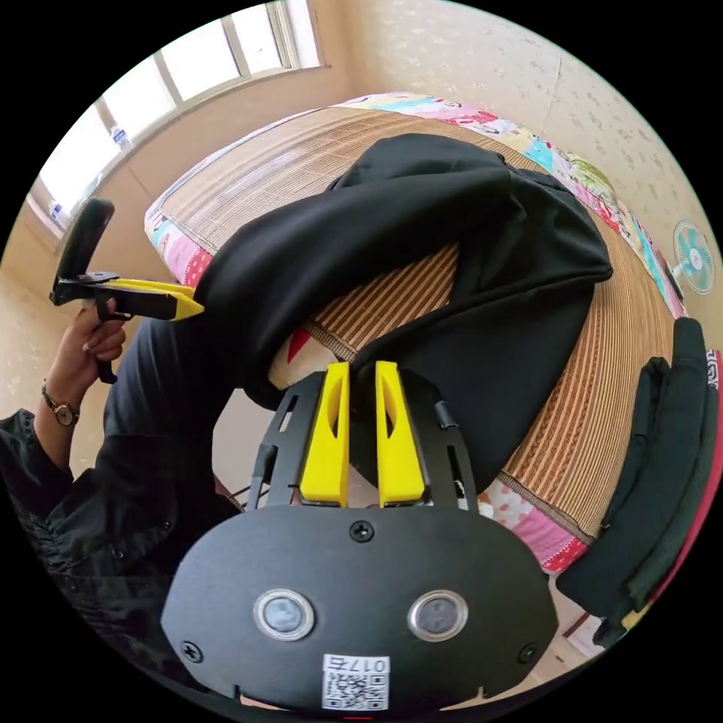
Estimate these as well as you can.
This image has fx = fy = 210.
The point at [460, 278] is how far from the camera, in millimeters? 198 mm
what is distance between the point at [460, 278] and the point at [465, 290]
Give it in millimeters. 16 mm
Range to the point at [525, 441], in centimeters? 17.0 cm
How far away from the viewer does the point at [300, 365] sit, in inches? 8.0 in
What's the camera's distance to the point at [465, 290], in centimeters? 19.3 cm
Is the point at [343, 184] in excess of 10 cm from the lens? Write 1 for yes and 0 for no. 1
